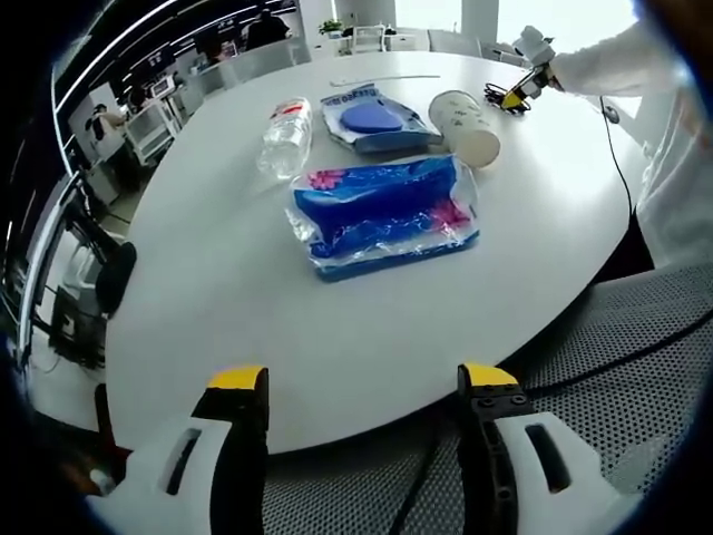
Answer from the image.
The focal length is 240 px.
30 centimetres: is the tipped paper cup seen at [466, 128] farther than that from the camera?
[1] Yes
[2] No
2
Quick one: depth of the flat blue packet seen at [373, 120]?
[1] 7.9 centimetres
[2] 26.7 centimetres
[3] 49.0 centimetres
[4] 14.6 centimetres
2
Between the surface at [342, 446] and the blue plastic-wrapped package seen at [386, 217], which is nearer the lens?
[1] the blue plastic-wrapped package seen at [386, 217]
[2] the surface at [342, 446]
2
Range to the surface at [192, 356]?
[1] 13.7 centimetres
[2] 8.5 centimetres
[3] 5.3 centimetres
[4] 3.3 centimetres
1
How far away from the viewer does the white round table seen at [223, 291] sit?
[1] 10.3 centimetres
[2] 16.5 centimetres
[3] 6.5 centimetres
2
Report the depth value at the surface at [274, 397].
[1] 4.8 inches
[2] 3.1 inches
1
